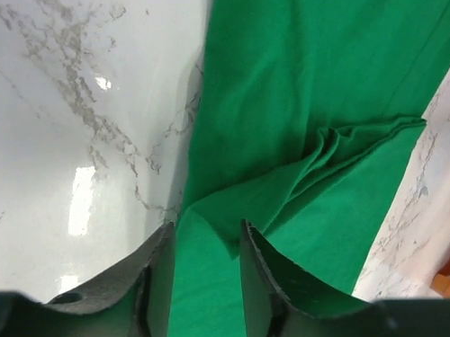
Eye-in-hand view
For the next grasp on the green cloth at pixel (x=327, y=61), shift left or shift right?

Right.

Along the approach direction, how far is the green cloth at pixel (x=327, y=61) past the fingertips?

0.102 meters.

